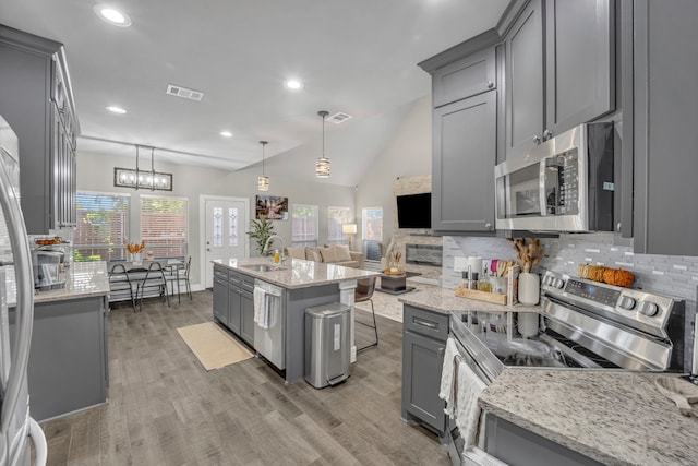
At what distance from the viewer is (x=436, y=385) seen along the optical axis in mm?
1938

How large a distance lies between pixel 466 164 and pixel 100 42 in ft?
8.86

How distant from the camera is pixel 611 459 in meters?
0.69

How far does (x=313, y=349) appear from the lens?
271cm

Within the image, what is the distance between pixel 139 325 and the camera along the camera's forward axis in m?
4.36

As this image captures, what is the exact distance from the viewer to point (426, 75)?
2.57 m

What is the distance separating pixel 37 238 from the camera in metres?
3.08

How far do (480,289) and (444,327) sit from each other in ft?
1.59

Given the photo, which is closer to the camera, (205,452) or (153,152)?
(205,452)

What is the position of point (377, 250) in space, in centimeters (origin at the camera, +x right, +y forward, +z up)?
(85, 897, -52)

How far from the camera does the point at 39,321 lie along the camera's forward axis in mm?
2168

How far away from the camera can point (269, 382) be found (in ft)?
9.14

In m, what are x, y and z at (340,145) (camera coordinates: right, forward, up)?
(-0.20, 7.54, 2.17)

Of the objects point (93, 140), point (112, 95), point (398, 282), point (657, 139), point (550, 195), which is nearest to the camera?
point (657, 139)

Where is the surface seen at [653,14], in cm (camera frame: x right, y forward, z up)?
(84, 84, 60)

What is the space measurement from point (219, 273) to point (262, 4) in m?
3.38

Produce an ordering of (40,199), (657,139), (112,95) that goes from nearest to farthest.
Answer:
(657,139)
(40,199)
(112,95)

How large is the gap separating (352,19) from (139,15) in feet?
4.33

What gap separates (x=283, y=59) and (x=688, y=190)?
2.44 meters

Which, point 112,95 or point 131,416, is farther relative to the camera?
point 112,95

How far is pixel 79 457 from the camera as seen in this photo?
6.17 ft

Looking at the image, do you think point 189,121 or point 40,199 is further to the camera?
point 189,121

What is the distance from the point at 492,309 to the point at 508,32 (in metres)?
1.72
